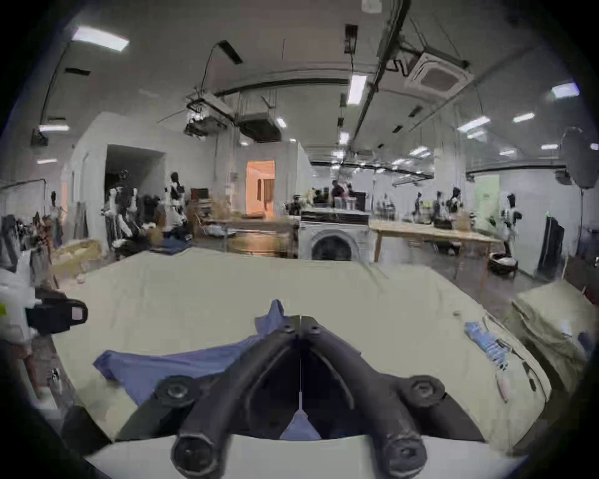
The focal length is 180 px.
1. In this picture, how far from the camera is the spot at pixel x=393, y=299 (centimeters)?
61.5
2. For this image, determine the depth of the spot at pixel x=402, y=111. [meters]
5.271
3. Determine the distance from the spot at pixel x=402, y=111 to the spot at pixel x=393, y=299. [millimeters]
8229
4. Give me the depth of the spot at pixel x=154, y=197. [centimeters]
339.2
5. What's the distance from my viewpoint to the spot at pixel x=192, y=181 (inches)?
193.0
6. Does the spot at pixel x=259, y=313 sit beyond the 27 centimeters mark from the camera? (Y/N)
Y
